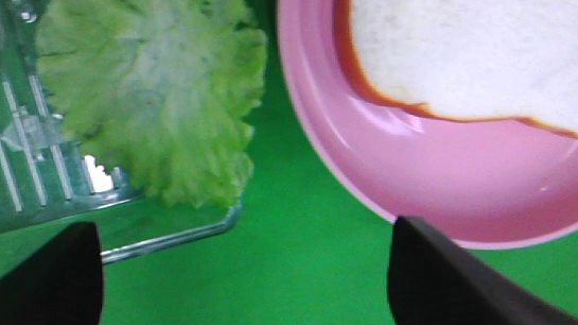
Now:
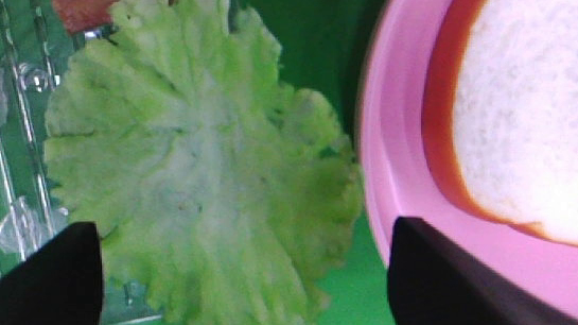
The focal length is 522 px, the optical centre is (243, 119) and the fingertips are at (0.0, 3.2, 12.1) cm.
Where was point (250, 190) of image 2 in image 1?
[195, 71]
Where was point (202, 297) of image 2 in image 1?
[172, 172]
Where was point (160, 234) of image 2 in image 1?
[135, 126]
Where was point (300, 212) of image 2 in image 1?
[229, 74]
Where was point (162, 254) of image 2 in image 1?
[139, 143]
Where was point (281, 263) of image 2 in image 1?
[221, 117]
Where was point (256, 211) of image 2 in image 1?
[201, 85]
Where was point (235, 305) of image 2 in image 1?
[195, 166]
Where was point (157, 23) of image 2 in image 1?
out of view
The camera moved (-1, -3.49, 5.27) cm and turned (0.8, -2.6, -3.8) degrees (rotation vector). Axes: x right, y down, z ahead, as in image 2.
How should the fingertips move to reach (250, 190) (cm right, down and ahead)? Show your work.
Match in image 1: (195, 71)
Lens distortion: small
Without the rotation = (195, 71) rotated by (-0.8, 2.6, 3.8) degrees = (222, 76)
Shift in y = 76 - 190 = -114 px
Pixels from centre = 76 - 119 = -43 px
Depth = (focal length × move down - pixels from centre × move ahead) / shift = (522 × (-3.49) - (-43) × 5.27) / (-114) = (-1821.78 - (-226.61)) / (-114) = -1595.17 / (-114) = 14.0 cm
Right of the camera = (x - centre x) × depth / focal length = (250 - 243) × 14.0 / 522 = 0.2 cm
Down from the camera = (y - centre y) × depth / focal length = (190 - 119) × 14.0 / 522 = 1.9 cm
Offset = (right, down, depth) - fingertips = (0.2, 1.9, 14.0) - (0.0, 3.2, 12.1) = (0.2, -1.3, 1.9) cm
Between the fingers? no
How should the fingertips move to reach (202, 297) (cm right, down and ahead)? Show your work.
Match in image 1: (172, 172)
Lens distortion: small
Without the rotation = (172, 172) rotated by (-0.8, 2.6, 3.8) degrees = (192, 175)
Shift in y = 175 - 297 = -122 px
Pixels from centre = 175 - 119 = 56 px
Depth = (focal length × move down - pixels from centre × move ahead) / shift = (522 × (-3.49) - 56 × 5.27) / (-122) = (-1821.78 - 295.12) / (-122) = -2116.9 / (-122) = 17.4 cm
Right of the camera = (x - centre x) × depth / focal length = (202 - 243) × 17.4 / 522 = -1.4 cm
Down from the camera = (y - centre y) × depth / focal length = (297 - 119) × 17.4 / 522 = 5.9 cm
Offset = (right, down, depth) - fingertips = (-1.4, 5.9, 17.4) - (0.0, 3.2, 12.1) = (-1.4, 2.7, 5.3) cm
Between the fingers? no
